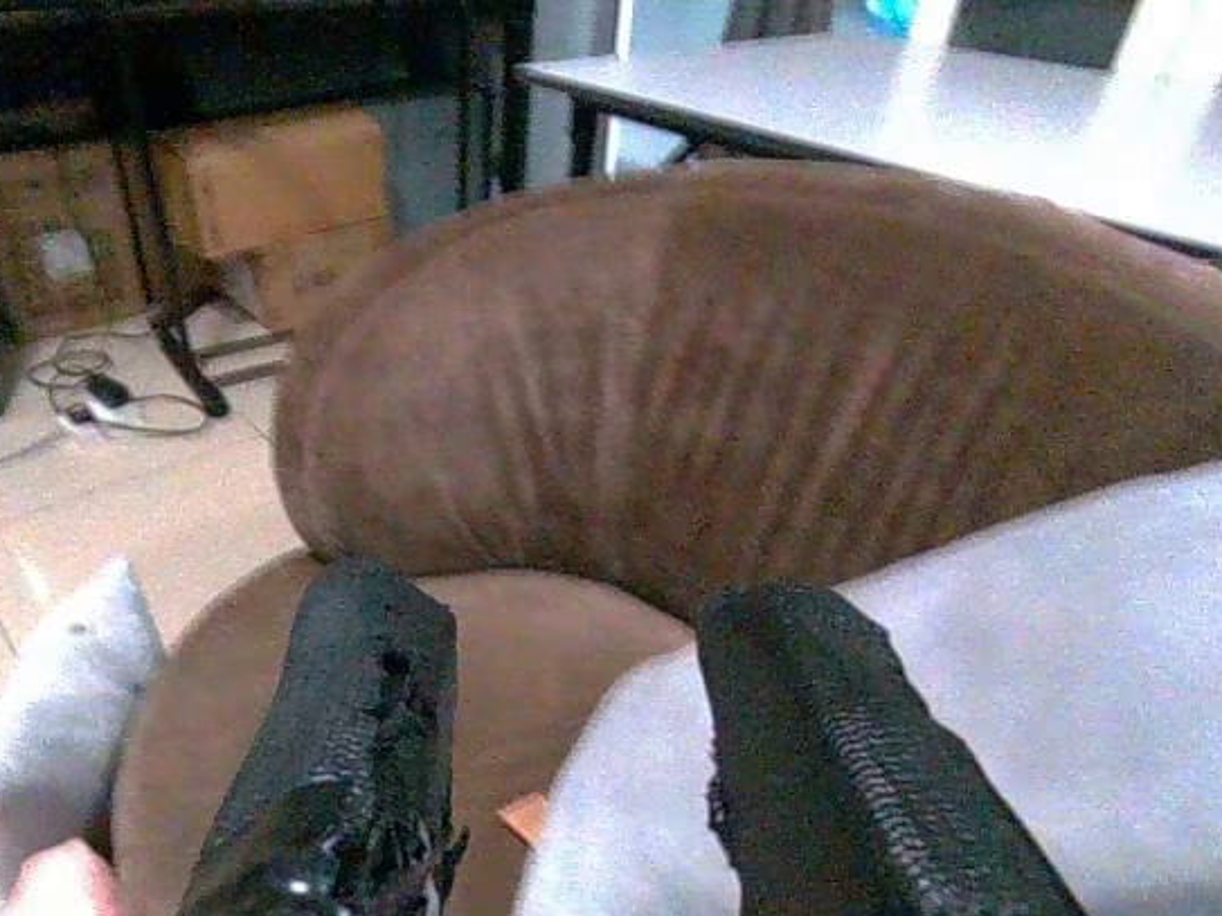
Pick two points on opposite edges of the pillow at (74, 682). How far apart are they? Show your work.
Physical span ≈ 29.4 cm
Endpoints: (0, 893), (117, 560)
Span in pixels = √((117 - 0)² + (893 - 560)²) = 353 px
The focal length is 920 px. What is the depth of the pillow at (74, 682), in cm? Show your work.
Distance = focal length × physical span / span in pixels = 920 × 29.4 / 353 = 76.6 cm
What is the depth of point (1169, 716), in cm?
33.0
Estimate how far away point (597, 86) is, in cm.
102.8
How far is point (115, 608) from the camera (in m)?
0.817
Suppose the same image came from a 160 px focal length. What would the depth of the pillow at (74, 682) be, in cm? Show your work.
Distance = focal length × physical span / span in pixels = 160 × 29.4 / 353 = 13.3 cm
